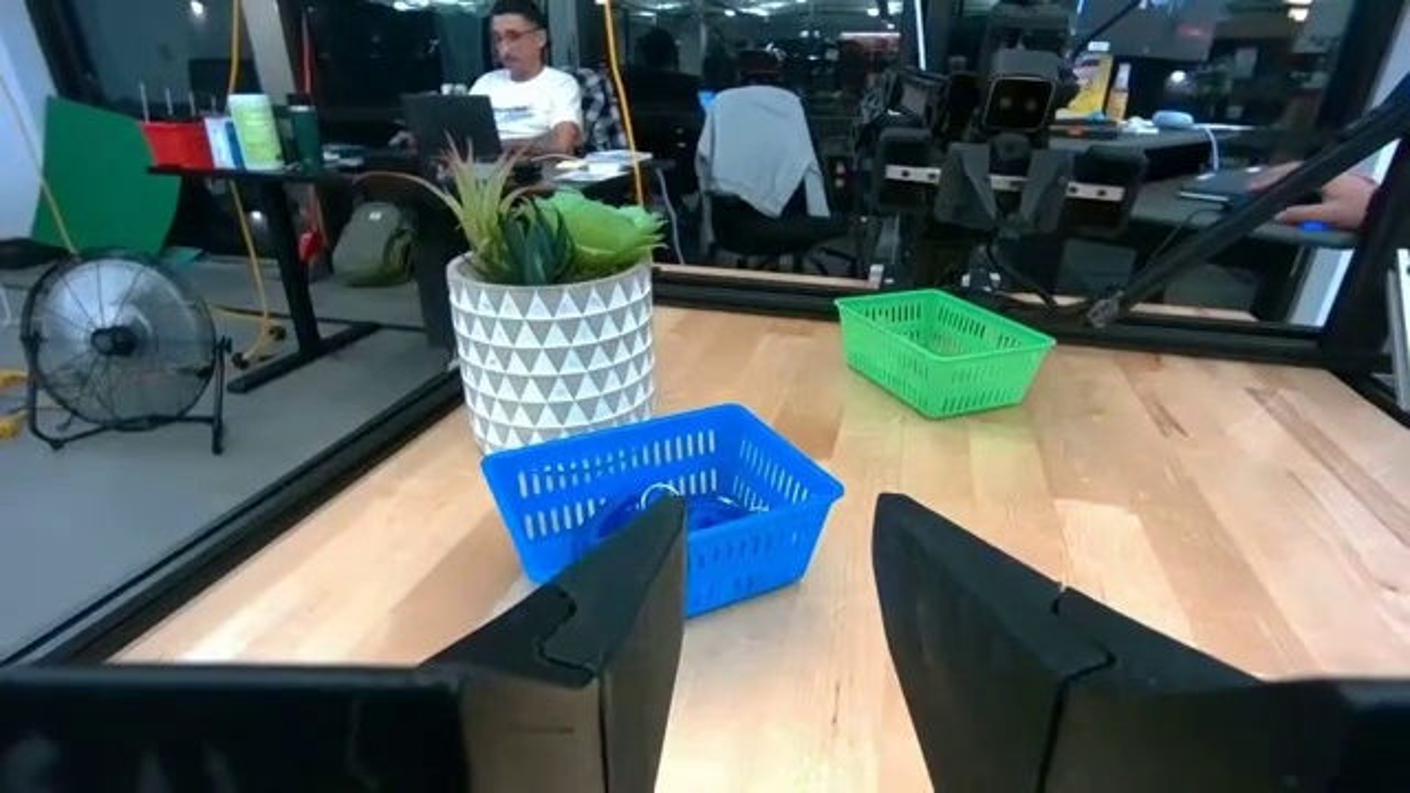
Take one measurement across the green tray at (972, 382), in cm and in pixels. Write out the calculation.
Actual span ~ 16.3 cm
Edges: (839, 313), (1026, 392)
Span in the image = sqrt((1026 - 839)**2 + (392 - 313)**2) = 203 px
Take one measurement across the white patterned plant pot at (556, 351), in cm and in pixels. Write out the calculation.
Actual span ~ 12.3 cm
Edges: (459, 356), (653, 349)
Span in the image = sqrt((653 - 459)**2 + (356 - 349)**2) = 194 px
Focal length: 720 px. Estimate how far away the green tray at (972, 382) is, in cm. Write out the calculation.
Distance from the camera = focal length * actual span / span in the image = 720 * 16.3 / 203 = 57.8 cm
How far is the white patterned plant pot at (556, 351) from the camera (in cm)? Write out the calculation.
Distance from the camera = focal length * actual span / span in the image = 720 * 12.3 / 194 = 45.6 cm
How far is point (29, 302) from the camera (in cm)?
212.2
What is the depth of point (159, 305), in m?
2.200
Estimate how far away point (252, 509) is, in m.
0.393
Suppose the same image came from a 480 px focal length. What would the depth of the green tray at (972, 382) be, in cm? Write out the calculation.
Distance from the camera = focal length * actual span / span in the image = 480 * 16.3 / 203 = 38.5 cm
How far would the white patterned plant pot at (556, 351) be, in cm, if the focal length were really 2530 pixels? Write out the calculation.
Distance from the camera = focal length * actual span / span in the image = 2530 * 12.3 / 194 = 160.4 cm
